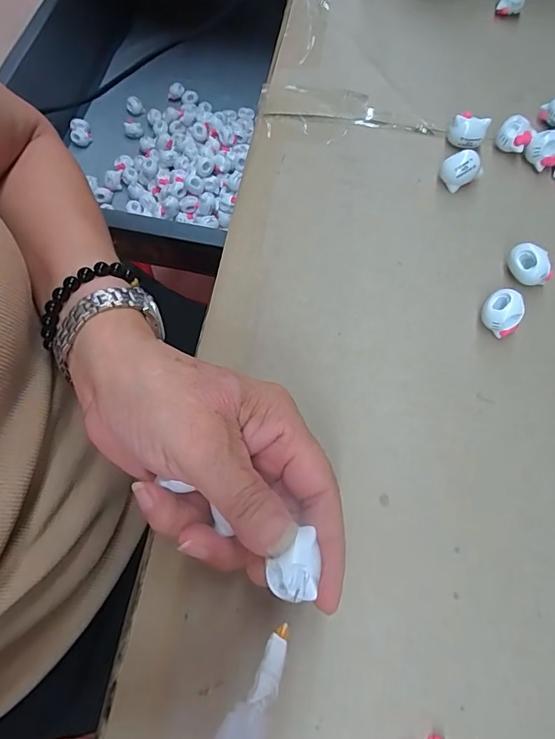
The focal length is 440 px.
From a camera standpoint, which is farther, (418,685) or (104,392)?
(418,685)

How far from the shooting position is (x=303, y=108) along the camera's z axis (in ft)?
1.008

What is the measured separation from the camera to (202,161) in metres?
0.526

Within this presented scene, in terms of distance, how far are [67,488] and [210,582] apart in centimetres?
10.7

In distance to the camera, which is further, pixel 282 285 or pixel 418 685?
pixel 282 285

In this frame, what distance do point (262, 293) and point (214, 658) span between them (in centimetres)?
18.8

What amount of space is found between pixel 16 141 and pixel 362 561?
12.69 inches

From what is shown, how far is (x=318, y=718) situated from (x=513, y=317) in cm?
21.8

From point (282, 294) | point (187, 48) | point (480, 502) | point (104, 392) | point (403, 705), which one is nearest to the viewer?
point (104, 392)

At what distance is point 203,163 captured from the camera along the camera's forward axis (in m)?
0.526

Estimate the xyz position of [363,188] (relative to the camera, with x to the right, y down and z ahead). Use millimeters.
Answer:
(60, -127, 290)

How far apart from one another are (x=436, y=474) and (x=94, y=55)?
755 millimetres

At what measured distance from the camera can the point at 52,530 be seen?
272 mm

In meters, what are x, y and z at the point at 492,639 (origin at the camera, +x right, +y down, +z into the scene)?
(0.103, 0.125, 0.229)

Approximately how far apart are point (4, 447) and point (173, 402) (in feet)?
0.347

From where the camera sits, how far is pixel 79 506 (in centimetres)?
28.2

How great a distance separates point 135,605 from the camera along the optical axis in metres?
0.245

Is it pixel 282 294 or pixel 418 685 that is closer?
pixel 418 685

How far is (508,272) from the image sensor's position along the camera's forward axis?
0.273 m

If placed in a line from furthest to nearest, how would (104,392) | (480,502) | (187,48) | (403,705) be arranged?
(187,48)
(480,502)
(403,705)
(104,392)

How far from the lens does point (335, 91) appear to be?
12.20 inches

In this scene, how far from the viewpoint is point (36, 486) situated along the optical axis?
26.5 cm

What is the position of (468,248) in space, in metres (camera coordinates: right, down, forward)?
(0.125, -0.081, 0.277)
